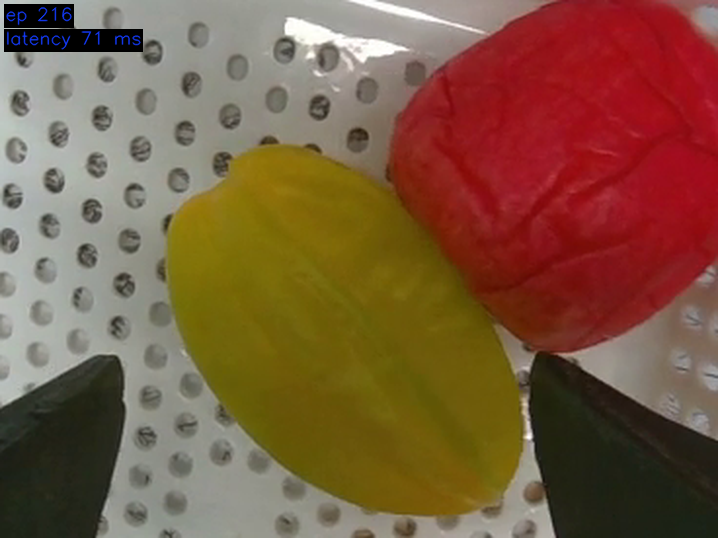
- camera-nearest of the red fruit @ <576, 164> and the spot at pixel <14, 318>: The red fruit @ <576, 164>
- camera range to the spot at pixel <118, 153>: 19 centimetres
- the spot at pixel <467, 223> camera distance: 13 centimetres
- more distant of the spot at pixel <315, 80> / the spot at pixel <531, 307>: The spot at pixel <315, 80>
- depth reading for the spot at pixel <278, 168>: 15 centimetres
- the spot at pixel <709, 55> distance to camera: 13 centimetres
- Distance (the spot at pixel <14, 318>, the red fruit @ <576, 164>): 15 centimetres
